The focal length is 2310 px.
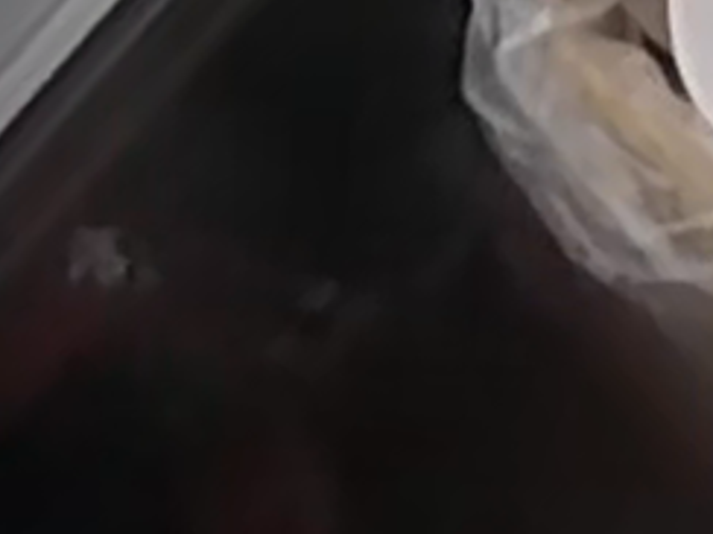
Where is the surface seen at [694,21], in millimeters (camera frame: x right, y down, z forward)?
(69, -50, 471)

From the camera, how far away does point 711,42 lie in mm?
471

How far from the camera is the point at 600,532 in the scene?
3.343ft

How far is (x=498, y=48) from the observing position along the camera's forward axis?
448mm

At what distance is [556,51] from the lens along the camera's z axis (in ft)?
1.464

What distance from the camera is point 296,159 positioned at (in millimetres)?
861

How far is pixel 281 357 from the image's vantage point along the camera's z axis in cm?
91.2

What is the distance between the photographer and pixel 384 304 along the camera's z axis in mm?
931

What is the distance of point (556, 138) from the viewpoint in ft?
1.469

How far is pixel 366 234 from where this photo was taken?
2.965ft

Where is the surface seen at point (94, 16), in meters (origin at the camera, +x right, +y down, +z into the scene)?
(-0.053, -0.051, 0.471)
